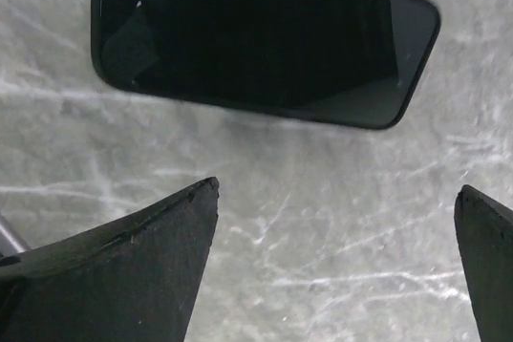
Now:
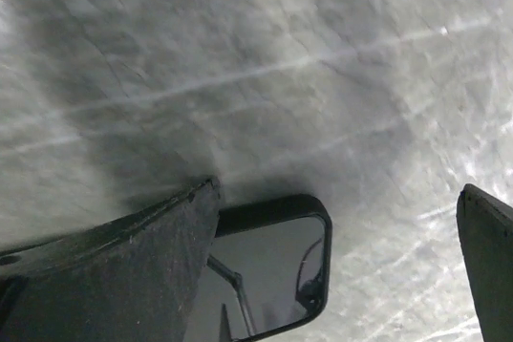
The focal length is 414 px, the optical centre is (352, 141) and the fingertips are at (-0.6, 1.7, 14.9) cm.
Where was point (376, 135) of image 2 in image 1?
[454, 43]
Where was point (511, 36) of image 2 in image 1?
out of view
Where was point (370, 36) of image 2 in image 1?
out of view
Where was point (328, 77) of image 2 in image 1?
out of view
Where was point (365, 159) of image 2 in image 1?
[438, 59]
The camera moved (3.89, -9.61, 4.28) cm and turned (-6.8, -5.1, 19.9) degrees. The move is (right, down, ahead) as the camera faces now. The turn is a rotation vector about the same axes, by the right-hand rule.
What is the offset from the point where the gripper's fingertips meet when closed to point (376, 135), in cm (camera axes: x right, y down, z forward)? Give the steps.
Match in image 1: (454, 43)
Lens distortion: small
With the camera's turn undone = (454, 43) rotated by (6.8, 5.1, -19.9) degrees = (447, -51)
Disparity in y = -51 - 135 = -186 px
Pixels from centre = -51 - 141 = -192 px
Depth = (focal length * move down - pixels from centre * move ahead) / disparity = (414 * (-9.61) - (-192) * 4.28) / (-186) = (-3978.54 - (-821.76)) / (-186) = -3156.78 / (-186) = 17.0 cm
Right of the camera = (x - centre x) * depth / focal length = (376 - 352) * 17.0 / 414 = 1.0 cm
Down from the camera = (y - centre y) * depth / focal length = (135 - 141) * 17.0 / 414 = -0.2 cm
Offset = (right, down, depth) - fingertips = (1.0, -0.2, 17.0) - (-0.6, 1.7, 14.9) = (1.6, -1.9, 2.1) cm
Between the fingers? no
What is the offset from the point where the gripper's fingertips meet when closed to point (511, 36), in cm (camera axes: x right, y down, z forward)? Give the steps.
Match in image 1: out of view, so can't triangulate
Depth ≈ 16.9 cm
Right of the camera = (x - centre x) * depth / focal length = (511 - 352) * 16.9 / 414 = 6.5 cm
Down from the camera = (y - centre y) * depth / focal length = (36 - 141) * 16.9 / 414 = -4.3 cm
Offset = (right, down, depth) - fingertips = (6.5, -4.3, 16.9) - (-0.6, 1.7, 14.9) = (7.1, -6.0, 2.0) cm
Between the fingers? no
